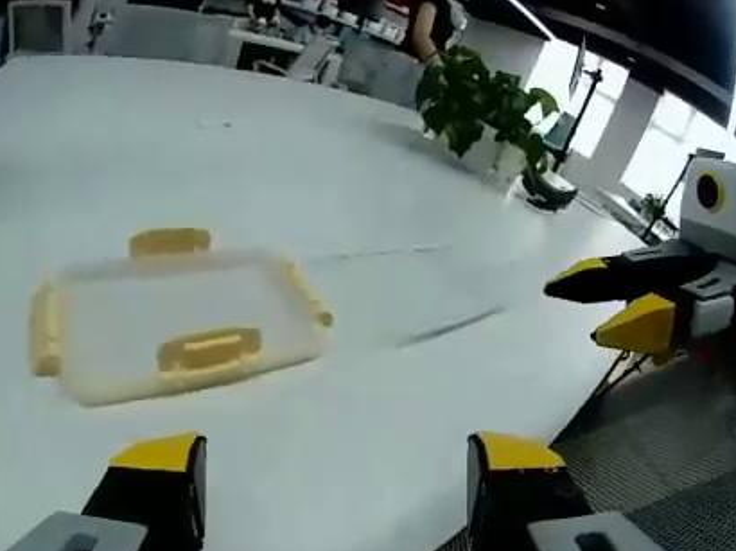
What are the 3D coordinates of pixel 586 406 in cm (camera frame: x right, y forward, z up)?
(21.7, 31.8, -13.2)

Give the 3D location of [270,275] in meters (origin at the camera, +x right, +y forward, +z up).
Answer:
(-0.077, 0.293, 0.000)

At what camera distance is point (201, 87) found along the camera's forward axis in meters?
0.701

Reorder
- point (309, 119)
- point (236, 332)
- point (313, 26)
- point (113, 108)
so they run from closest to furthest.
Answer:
point (236, 332), point (113, 108), point (309, 119), point (313, 26)

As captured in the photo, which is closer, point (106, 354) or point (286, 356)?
point (106, 354)

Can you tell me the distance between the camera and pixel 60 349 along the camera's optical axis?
0.160 metres

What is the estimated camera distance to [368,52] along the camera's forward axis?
2267 mm

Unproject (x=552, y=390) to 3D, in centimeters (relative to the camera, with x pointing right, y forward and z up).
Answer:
(17.0, 31.2, -10.7)

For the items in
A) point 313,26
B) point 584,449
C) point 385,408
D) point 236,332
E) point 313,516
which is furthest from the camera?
point 313,26

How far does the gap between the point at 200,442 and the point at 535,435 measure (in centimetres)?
25.3

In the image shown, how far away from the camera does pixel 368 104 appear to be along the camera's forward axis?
117.7 cm

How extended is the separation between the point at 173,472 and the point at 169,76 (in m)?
0.906

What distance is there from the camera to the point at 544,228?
0.747 meters

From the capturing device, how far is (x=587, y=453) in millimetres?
272

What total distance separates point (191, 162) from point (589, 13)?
19.968ft

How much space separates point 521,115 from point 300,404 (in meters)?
0.810

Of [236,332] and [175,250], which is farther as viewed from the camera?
[175,250]

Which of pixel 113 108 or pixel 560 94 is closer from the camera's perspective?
pixel 113 108

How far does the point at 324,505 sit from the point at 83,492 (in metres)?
0.118

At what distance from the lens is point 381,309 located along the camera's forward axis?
31.6 centimetres

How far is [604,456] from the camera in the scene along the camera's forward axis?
257 mm

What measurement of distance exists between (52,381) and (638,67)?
6.910 meters

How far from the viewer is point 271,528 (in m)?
0.144
